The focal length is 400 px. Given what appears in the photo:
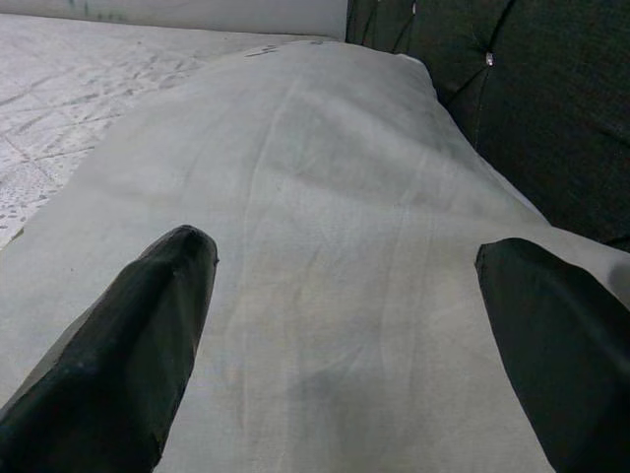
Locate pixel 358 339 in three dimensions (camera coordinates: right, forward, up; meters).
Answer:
(0.015, 0.141, -0.038)

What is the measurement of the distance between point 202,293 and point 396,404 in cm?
7.7

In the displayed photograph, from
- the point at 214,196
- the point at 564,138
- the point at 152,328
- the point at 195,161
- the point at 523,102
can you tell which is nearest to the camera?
the point at 152,328

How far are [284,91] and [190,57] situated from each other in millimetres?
860

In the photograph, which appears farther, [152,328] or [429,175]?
[429,175]

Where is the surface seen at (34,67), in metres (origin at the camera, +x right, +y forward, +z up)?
(-0.588, 0.840, 0.345)

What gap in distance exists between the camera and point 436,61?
1.674 ft

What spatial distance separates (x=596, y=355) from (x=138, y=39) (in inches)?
52.23

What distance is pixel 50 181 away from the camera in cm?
48.2

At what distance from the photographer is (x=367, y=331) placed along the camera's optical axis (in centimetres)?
14.2

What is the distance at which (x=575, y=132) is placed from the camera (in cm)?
26.9

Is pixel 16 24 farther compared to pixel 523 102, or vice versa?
pixel 16 24

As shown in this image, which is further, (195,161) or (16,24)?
(16,24)

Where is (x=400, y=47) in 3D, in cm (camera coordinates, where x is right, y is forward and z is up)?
(14.0, 67.0, 30.9)

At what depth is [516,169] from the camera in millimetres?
334

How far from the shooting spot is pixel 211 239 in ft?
0.33

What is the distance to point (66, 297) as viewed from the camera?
0.17 m

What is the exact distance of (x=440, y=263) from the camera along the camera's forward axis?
0.15m

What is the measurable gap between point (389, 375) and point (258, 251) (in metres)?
0.07

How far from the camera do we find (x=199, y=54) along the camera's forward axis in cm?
103.2

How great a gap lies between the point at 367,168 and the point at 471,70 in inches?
11.57

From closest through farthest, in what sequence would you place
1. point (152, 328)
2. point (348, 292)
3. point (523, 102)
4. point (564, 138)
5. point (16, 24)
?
1. point (152, 328)
2. point (348, 292)
3. point (564, 138)
4. point (523, 102)
5. point (16, 24)

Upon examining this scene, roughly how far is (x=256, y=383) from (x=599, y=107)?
10.25 inches
